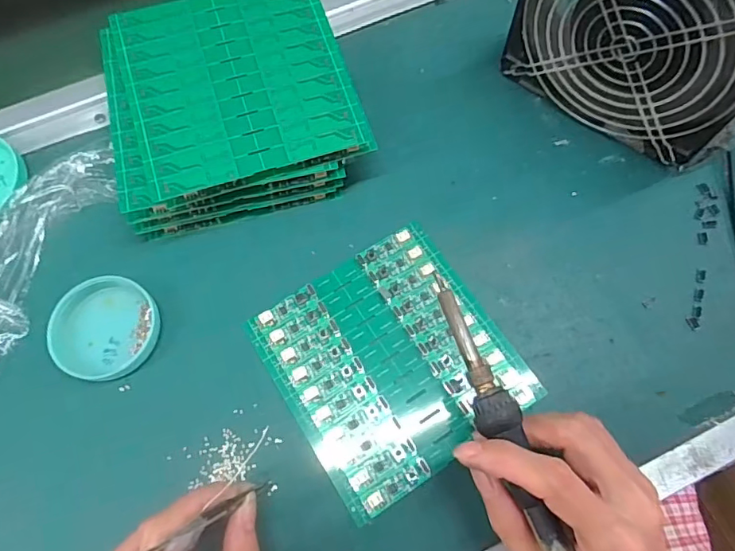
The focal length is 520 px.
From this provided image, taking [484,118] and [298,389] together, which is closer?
[298,389]

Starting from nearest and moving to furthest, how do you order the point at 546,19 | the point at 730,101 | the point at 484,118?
the point at 730,101 → the point at 546,19 → the point at 484,118

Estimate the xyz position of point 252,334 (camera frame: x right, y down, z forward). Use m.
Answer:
(-0.073, 0.038, 0.329)

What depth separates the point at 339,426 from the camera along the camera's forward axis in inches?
12.17

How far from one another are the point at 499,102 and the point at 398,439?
0.836ft

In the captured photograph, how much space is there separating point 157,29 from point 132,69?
0.033 metres

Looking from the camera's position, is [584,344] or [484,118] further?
[484,118]

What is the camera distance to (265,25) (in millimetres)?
343

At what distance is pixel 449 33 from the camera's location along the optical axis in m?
0.409

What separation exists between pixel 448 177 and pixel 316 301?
12.9cm

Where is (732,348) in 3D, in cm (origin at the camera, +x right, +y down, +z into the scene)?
(22.8, 4.6, 32.4)

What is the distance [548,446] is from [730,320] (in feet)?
0.550

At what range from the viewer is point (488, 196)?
1.188 feet

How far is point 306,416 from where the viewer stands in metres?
0.311

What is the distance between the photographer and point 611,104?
0.350m

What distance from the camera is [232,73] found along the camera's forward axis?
1.088 feet

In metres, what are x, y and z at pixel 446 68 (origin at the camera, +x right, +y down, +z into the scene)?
(0.061, -0.160, 0.398)

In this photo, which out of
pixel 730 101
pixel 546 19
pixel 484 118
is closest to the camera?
pixel 730 101

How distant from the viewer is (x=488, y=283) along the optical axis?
34.2cm

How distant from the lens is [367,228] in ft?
1.167

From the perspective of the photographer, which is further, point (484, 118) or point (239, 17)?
point (484, 118)

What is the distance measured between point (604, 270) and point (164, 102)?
304mm

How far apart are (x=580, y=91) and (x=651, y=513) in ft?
0.875
